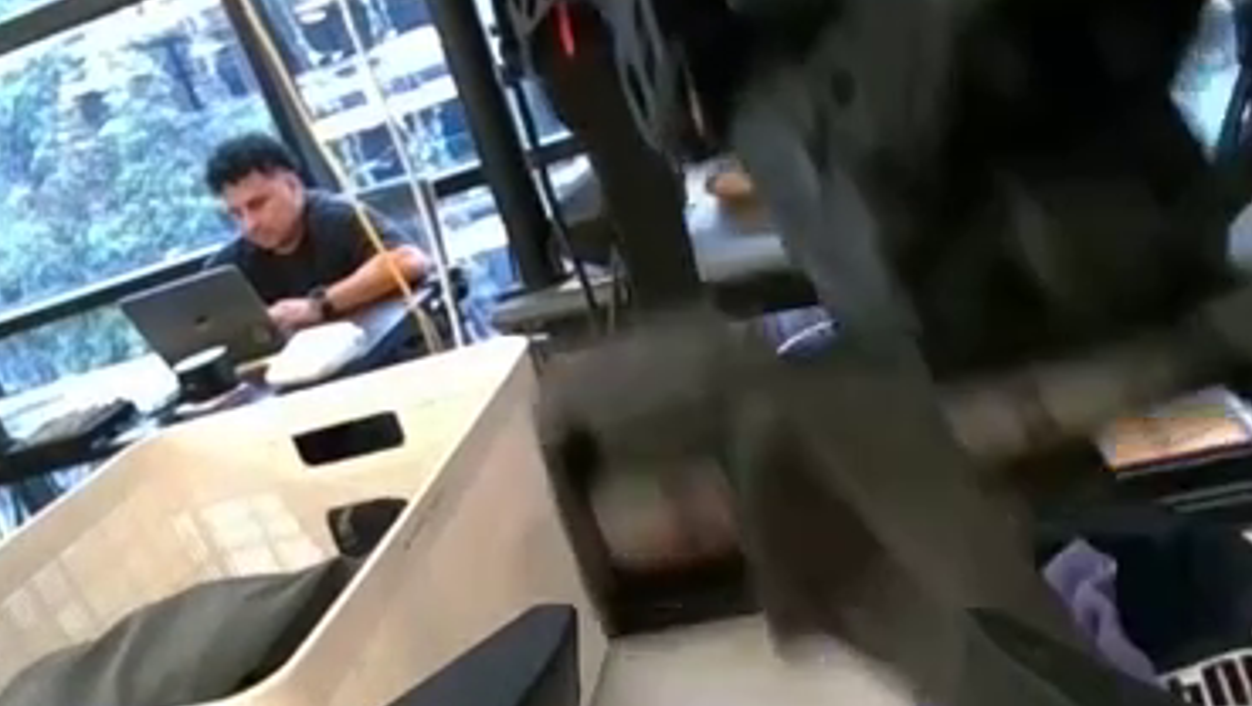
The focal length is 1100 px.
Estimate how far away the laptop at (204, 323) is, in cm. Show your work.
True span ~ 26.3 cm
Edges: (149, 343), (261, 304)
Span in the image = sqrt((261 - 149)**2 + (343 - 304)**2) = 119 px
Distance = focal length * true span / span in the image = 1100 * 26.3 / 119 = 243.1 cm
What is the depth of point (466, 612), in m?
0.52
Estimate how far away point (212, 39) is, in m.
3.34
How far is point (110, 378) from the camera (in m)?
2.59
